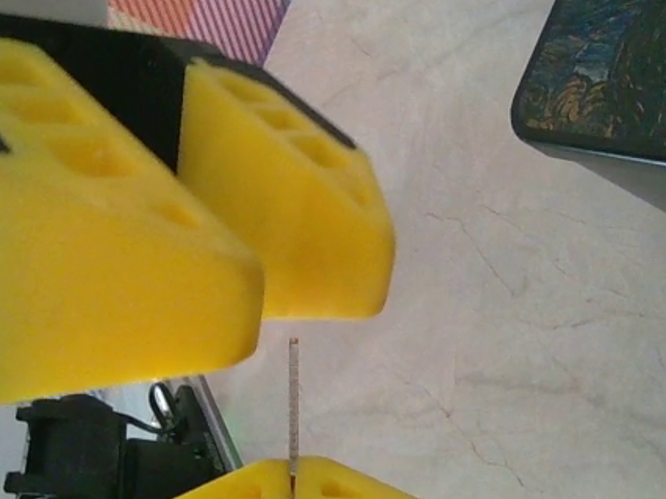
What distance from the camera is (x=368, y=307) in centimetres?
10.7

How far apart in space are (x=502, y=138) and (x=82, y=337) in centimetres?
28.8

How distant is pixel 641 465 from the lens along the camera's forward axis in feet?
0.745

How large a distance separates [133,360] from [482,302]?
25.2 cm

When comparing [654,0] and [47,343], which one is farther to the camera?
[654,0]

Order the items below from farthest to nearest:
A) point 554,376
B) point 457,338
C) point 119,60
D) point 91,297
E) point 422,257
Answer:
point 422,257 → point 457,338 → point 554,376 → point 119,60 → point 91,297

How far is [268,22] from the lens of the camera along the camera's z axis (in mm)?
677

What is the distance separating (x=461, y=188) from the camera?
342mm

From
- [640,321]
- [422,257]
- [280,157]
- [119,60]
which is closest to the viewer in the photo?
[280,157]

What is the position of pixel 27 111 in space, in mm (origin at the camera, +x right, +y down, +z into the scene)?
(-44, -20, 85)

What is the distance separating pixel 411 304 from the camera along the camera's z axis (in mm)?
348

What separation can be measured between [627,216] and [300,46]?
0.385m

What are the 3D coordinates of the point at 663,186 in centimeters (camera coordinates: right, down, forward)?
(9.7, -1.8, 19.0)

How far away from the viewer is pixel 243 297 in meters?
0.077

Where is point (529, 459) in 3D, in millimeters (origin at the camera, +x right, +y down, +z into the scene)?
(82, 88, 264)

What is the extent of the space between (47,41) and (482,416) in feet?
0.795

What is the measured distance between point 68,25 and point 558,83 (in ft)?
0.464

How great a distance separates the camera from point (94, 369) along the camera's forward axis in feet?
0.249

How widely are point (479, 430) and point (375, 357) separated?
8.7cm

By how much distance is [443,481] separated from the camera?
0.972ft

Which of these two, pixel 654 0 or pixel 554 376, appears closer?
pixel 654 0

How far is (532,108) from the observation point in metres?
0.199
